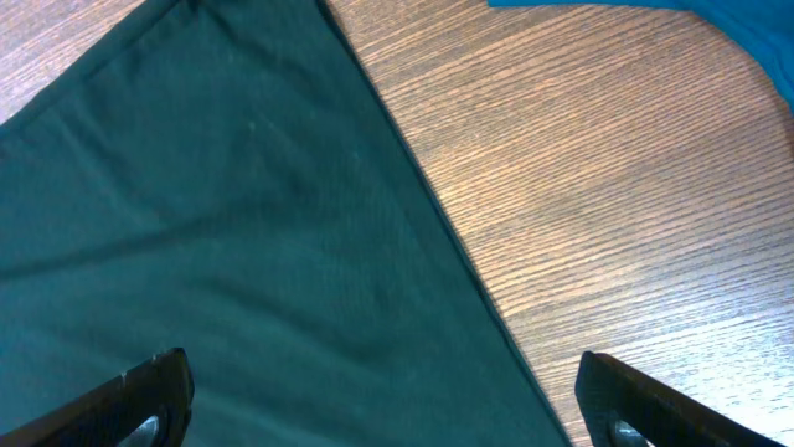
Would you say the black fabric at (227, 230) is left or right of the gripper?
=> Left.
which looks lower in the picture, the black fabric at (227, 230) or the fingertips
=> The fingertips.
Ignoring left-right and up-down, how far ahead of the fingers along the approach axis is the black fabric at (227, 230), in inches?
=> Around 6.1 in.
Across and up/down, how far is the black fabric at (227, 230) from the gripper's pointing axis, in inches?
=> 4.1 in left / 1.5 in down.
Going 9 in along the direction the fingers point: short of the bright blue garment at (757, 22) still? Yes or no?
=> No.
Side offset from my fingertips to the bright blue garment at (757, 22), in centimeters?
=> 16.4 cm right.
